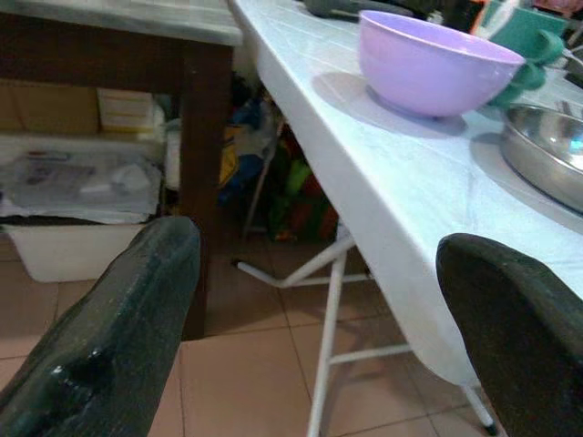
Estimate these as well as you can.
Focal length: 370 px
Let me know whether the spot at (202, 35) is farther from the camera than 100 cm.
no
How far into the scene is the lilac bowl @ (433, 64), counting from the camera? Use centimetres.
28.1 cm, roughly.
Please report how much more distance separates the camera from the spot at (76, 185) than from the spot at (331, 78). Use centimetres.
That's about 44.4 cm.
I want to know how far the spot at (18, 301) is from the camera. Use centimetres.
85.6 cm, roughly.
Now find how far the spot at (18, 301) is from the lilac bowl @ (433, 64). Use centimetres.
They're about 99.3 cm apart.
Depth order question: does the spot at (334, 317) come after the spot at (424, 56) going away from the camera?
yes
Could you tell me how far apart the spot at (331, 78) and the spot at (334, 317) really are? Use centimetres.
Estimated: 50.5 cm.
